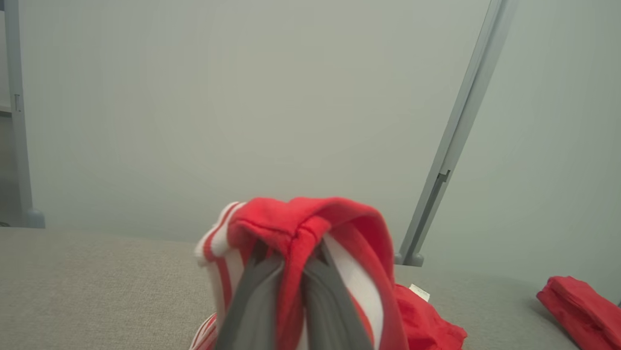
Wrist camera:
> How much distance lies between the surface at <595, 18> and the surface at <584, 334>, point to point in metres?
0.738 metres
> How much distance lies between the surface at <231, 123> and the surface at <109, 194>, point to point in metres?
0.329 metres
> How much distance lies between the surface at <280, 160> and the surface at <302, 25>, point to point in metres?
0.285 metres
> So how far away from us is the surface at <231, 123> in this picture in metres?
0.656 metres
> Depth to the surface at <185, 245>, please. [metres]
0.431 metres
